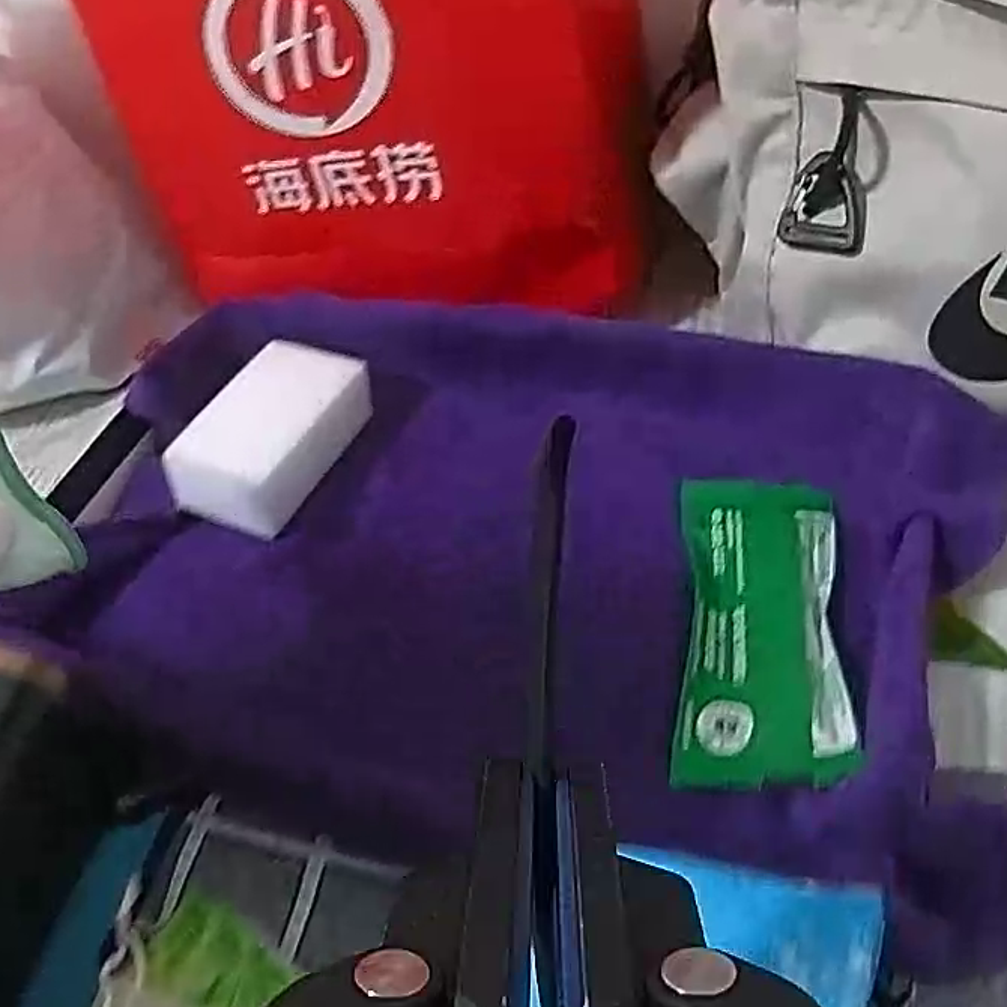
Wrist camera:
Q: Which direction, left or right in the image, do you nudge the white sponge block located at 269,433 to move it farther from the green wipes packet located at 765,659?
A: Left
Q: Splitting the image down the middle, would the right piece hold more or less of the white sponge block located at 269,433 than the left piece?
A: Less
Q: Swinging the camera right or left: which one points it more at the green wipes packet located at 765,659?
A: Right
